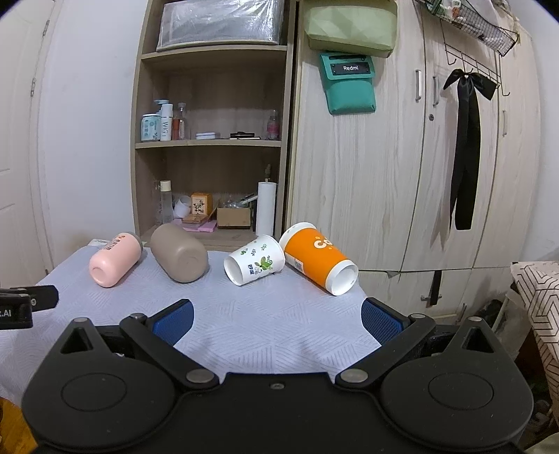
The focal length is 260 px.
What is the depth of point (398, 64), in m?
0.571
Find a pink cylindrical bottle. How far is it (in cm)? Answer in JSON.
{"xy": [109, 264], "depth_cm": 35.1}
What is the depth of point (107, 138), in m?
1.007
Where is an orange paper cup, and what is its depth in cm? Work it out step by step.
Pixel: (307, 249)
Endpoints: (286, 230), (348, 289)
Span in pixels = √((348 - 286)² + (289 - 230)²) = 86 px
True span ≈ 15.4 cm
Depth = focal length · true span / span in pixels = 260 · 15.4 / 86 = 46.6 cm
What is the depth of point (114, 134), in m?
1.004
